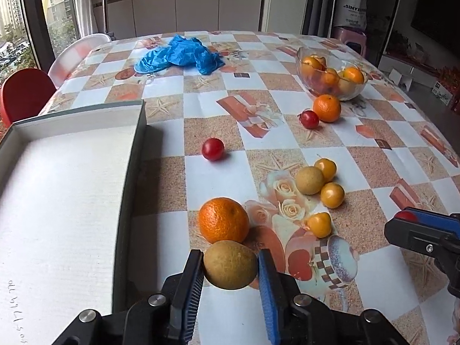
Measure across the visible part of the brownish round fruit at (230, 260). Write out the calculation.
Real size ≈ 2.4 cm
Opposite edges: (230, 240), (230, 290)
Size in pixels = 290 - 240 = 50 px
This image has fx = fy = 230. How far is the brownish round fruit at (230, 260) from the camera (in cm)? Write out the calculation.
Distance from the camera = focal length · real size / size in pixels = 230 · 2.4 / 50 = 11.0 cm
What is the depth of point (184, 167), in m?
0.221
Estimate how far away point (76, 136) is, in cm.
23.9
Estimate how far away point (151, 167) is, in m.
0.219
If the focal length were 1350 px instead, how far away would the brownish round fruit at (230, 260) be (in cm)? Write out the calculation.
Distance from the camera = focal length · real size / size in pixels = 1350 · 2.4 / 50 = 64.8 cm
